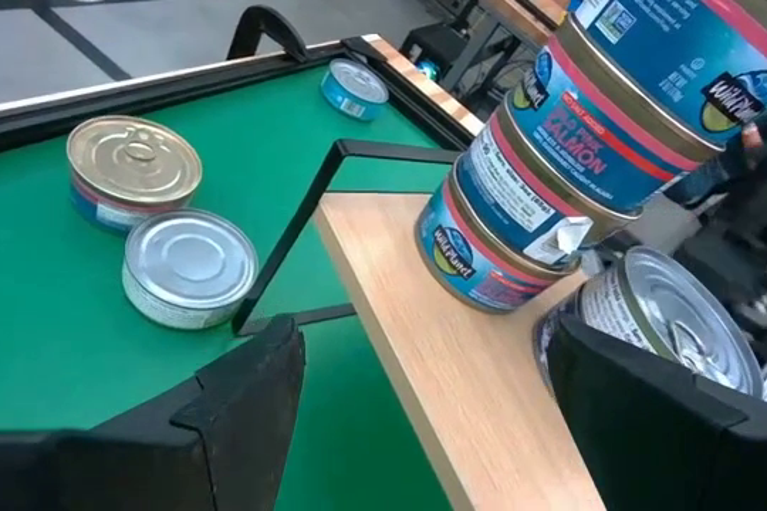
Please indicate whether the robot's gripper is to the left or right of the blue-labelled tin at (x=619, y=148) in the image.
=> Left
Which way across the photo must the canned seafood tin at (x=189, y=267) be dragged so that it reaches the blue-labelled tin at (x=619, y=148)? Answer right or left.
=> Right
Does sliding the blue-labelled tin at (x=619, y=148) across to the canned seafood tin at (x=189, y=267) bring it closer to the camera or take it farther from the camera?
=> Farther
Toward the blue-labelled tin at (x=619, y=148), does the canned seafood tin at (x=189, y=267) need to move up or down in the image?
=> Up
